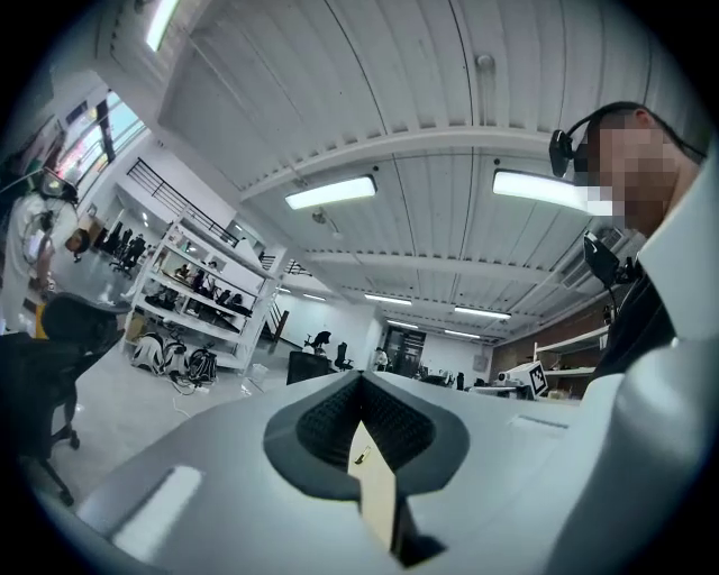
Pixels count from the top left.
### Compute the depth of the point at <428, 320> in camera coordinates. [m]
5.76

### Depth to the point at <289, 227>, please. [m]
3.20

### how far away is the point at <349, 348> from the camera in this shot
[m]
5.40

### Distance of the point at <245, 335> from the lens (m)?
2.78

